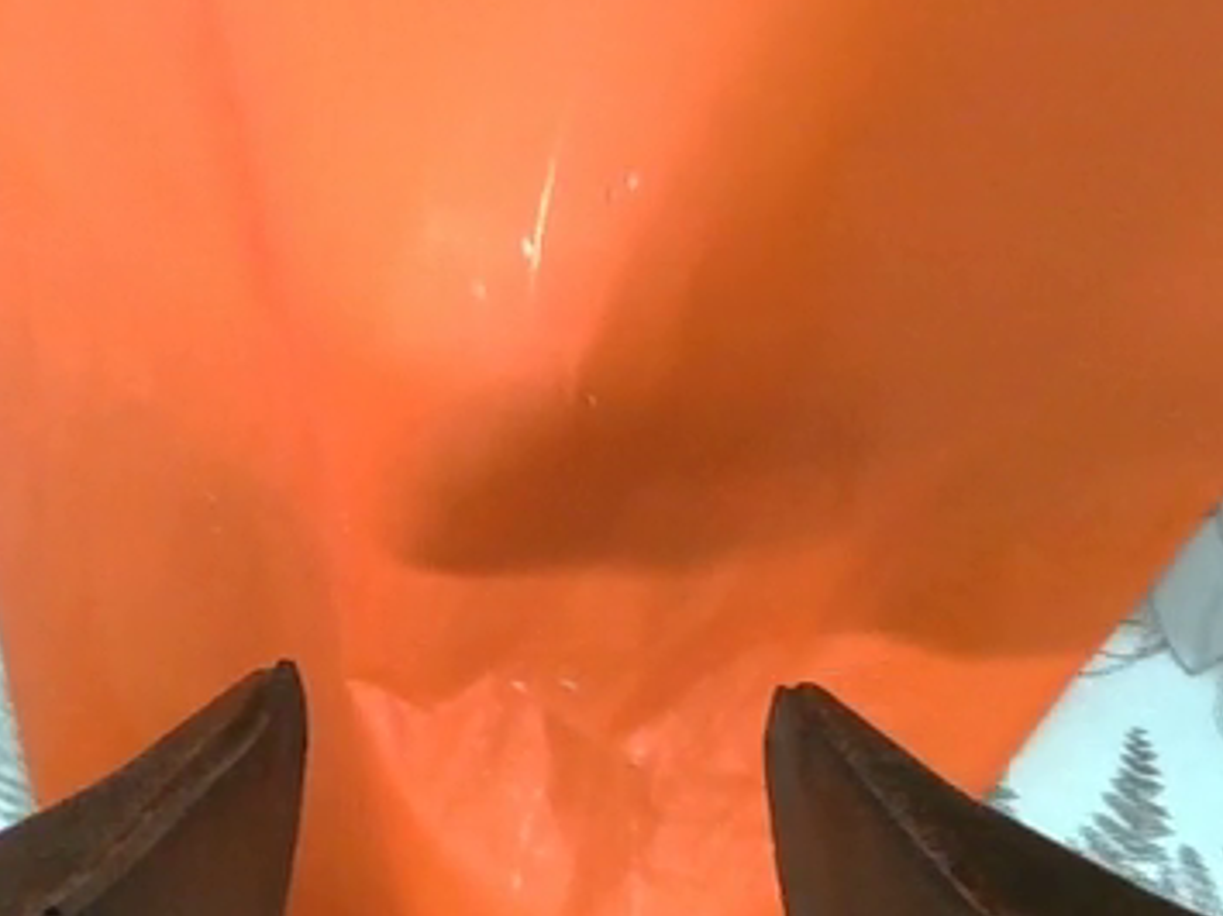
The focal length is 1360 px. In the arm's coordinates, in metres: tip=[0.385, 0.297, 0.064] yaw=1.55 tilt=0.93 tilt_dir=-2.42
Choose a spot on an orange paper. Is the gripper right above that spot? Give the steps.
Orange paper: pixel (604, 225)
Going straight down, the gripper lands at: (739, 624)
Gap right in the picture ≈ -0.016 m
Gap up in the picture ≈ 0.051 m
Picture right, in the arm's axes = (cos(yaw), sin(yaw)) = (cos(1.55), sin(1.55)) = (0.021, 1.000)
Picture up, in the arm's axes = (-sin(yaw), cos(yaw)) = (-1.000, 0.021)
Move = gap right × picture right + gap up × picture up = -0.016 × (0.021, 1.000) + 0.051 × (-1.000, 0.021) = (-0.051, -0.015) m
Goal = tip + move = (0.385, 0.297) + (-0.051, -0.015) = (0.334, 0.282) m
Distance to move = √((-0.051)² + (-0.015)²) = 0.053 m
Lined up (within 0.02 m)? 0.053 ≥ 0.02, so no
